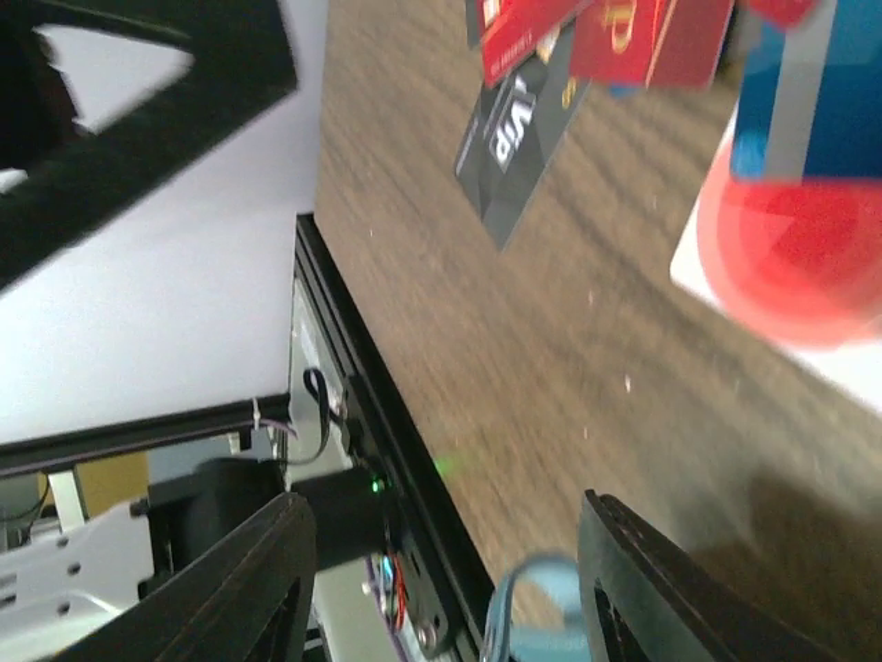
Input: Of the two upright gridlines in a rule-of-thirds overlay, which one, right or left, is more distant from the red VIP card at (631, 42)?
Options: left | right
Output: left
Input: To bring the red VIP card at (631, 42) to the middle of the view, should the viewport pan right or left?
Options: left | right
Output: right
